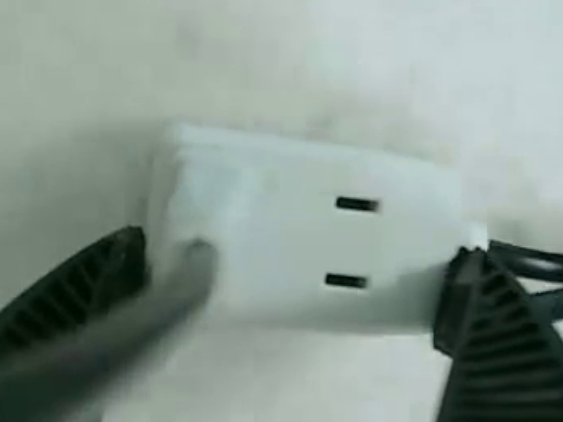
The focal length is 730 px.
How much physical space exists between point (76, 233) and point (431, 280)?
2.52 inches

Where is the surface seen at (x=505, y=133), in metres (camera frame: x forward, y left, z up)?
(0.140, -0.042, 0.015)

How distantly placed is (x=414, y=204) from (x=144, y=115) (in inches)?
1.99

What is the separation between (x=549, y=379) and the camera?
11.7 centimetres

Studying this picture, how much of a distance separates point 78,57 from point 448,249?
74mm

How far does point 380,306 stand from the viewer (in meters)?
0.14

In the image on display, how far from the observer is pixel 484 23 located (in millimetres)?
138

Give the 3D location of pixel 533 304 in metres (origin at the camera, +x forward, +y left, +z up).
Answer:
(0.131, -0.043, -0.016)

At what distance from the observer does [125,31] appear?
0.13 meters

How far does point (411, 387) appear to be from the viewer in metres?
0.14

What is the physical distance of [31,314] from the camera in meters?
0.12

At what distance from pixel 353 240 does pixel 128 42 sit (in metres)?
0.06

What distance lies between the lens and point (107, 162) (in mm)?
128

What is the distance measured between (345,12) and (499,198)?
0.04m

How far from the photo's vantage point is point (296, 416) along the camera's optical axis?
133mm

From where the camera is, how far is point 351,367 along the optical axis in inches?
5.32

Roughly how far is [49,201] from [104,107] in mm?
19

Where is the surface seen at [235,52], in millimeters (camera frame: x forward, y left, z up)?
(131, 8, 29)
